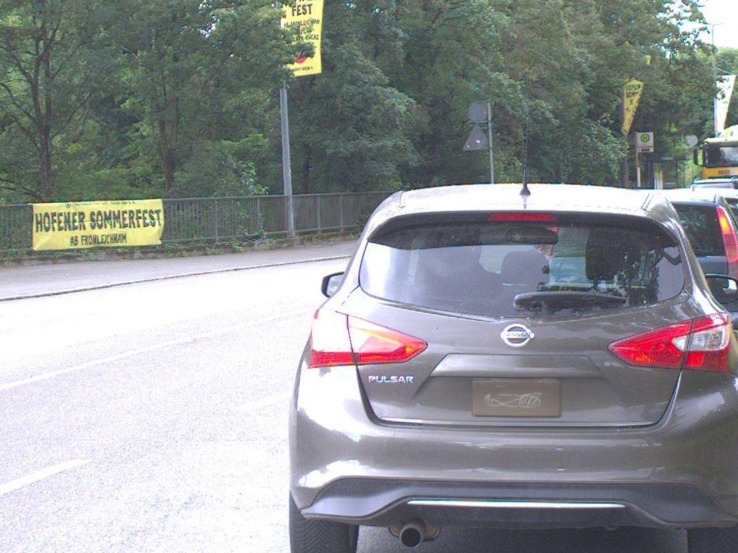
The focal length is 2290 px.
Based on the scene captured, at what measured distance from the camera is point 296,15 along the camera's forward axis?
1915 inches

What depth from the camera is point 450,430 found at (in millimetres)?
8248

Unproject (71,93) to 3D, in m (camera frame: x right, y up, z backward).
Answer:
(-6.33, 3.87, -48.96)

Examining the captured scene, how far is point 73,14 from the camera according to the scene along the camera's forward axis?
160 feet

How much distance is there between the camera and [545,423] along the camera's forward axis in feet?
26.9

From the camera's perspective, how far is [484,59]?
212 ft

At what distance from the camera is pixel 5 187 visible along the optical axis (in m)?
47.2

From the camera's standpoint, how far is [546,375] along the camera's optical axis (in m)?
8.12

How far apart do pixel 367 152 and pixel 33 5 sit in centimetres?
1215

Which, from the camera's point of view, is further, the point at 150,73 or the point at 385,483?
the point at 150,73

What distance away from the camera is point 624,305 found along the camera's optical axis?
834cm

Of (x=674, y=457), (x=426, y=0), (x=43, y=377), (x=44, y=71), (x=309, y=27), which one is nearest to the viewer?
(x=674, y=457)

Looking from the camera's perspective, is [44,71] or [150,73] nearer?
[44,71]

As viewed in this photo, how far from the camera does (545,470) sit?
8.06 m

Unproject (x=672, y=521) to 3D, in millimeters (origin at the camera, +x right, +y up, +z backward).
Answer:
(1068, -858, -8051)

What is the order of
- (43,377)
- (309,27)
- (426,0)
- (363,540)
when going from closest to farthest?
(363,540) < (43,377) < (309,27) < (426,0)

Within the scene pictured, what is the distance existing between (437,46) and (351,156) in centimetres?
569

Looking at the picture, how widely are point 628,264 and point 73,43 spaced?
4272 cm

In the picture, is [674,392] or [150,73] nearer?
[674,392]

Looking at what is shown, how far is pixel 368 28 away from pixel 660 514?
5142cm

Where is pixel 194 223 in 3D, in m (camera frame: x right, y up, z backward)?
(-3.70, 1.11, -48.67)

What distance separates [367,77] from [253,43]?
30.8ft

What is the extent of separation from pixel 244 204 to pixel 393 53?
16.6m
